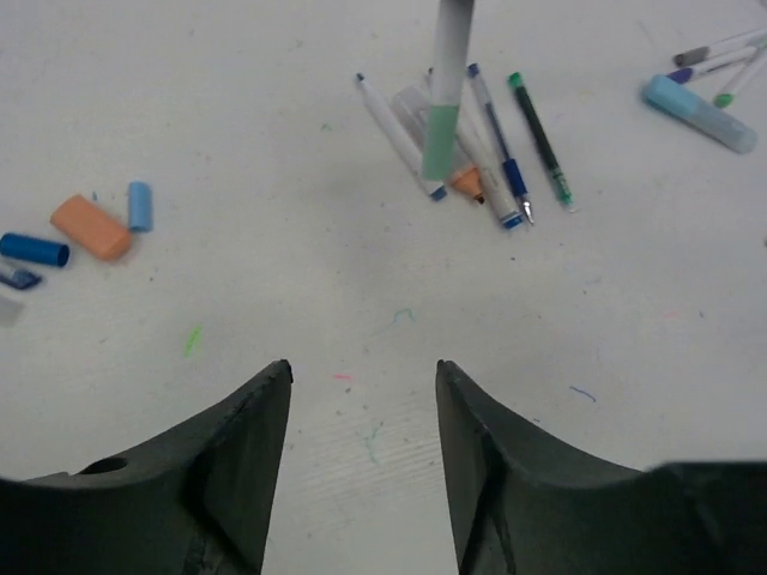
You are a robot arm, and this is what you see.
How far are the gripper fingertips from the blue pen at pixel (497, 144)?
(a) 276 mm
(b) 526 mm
(a)
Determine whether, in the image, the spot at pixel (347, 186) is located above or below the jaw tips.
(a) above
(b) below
(a)
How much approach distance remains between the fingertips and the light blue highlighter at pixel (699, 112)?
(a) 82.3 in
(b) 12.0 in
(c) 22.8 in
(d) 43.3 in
(b)
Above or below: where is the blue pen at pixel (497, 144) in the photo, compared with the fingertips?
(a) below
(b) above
(b)
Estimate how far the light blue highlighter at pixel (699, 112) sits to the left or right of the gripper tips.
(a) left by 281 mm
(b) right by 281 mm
(b)
